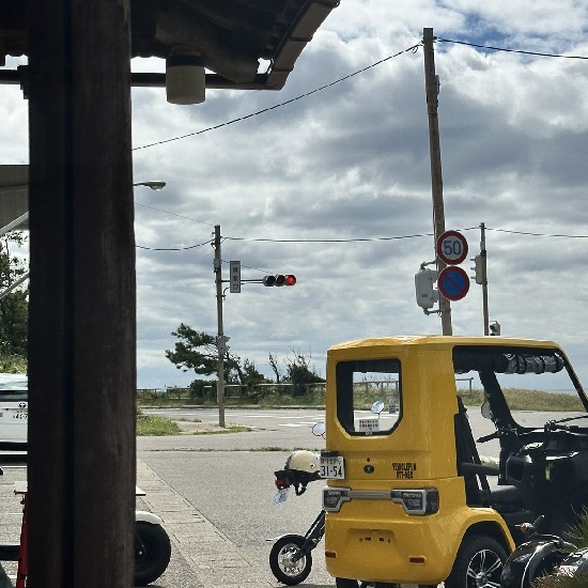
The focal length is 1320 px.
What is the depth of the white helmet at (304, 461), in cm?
1119.5
